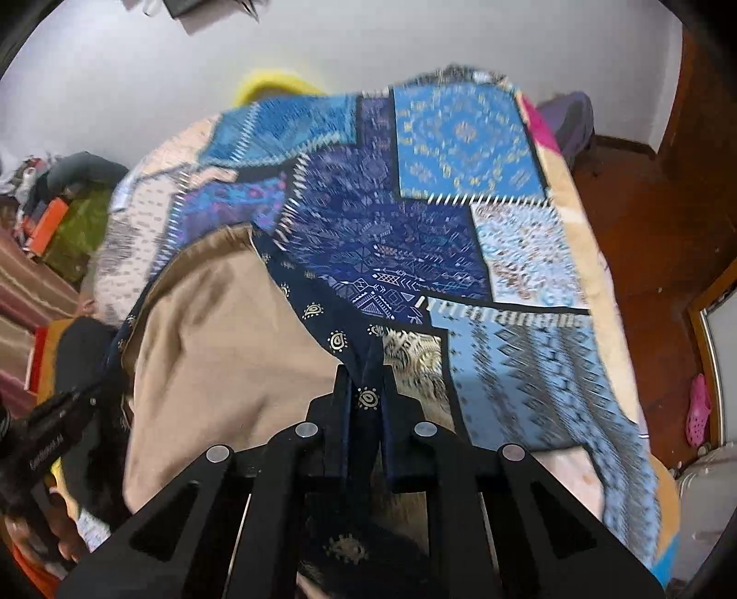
How far back from the lens is the surface at x=384, y=234 in cm? Just the number. Answer: 28.5
the surface at x=193, y=93 further from lens than the surface at x=162, y=370
True or false? Answer: true
Guess how far the surface at x=303, y=231 is from the lens. Use cm. Just the number. Answer: 26.8
